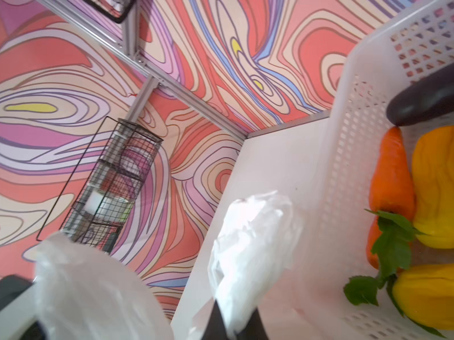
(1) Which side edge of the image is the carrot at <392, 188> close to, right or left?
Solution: right
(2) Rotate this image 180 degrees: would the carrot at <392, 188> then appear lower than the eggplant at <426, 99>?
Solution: no
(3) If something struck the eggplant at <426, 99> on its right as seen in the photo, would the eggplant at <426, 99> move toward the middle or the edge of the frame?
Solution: the middle
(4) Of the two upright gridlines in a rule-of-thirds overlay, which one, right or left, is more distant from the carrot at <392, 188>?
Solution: left
